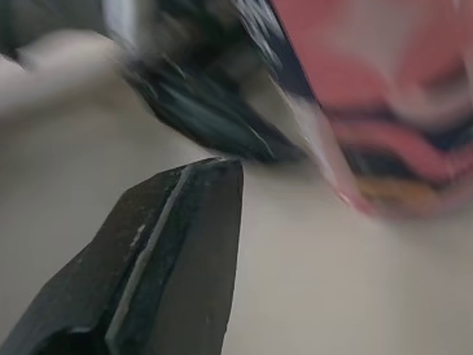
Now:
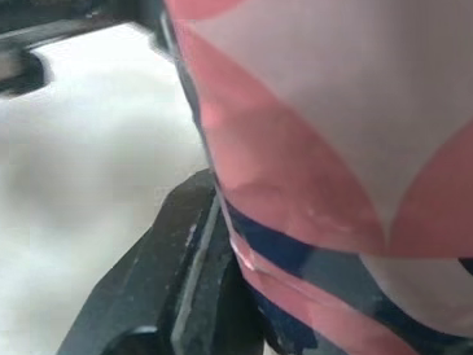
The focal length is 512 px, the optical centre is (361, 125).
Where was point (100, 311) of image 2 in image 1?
moved
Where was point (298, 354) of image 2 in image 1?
on the gripper
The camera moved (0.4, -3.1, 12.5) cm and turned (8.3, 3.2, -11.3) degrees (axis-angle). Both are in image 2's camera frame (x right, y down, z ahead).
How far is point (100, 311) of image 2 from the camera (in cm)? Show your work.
Match in image 1: it moved, so can't triangulate
Depth by eye ≈ 5.7 cm
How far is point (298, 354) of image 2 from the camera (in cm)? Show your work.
Match in image 1: it moves with the camera, so can't triangulate
Depth by eye ≈ 6.3 cm
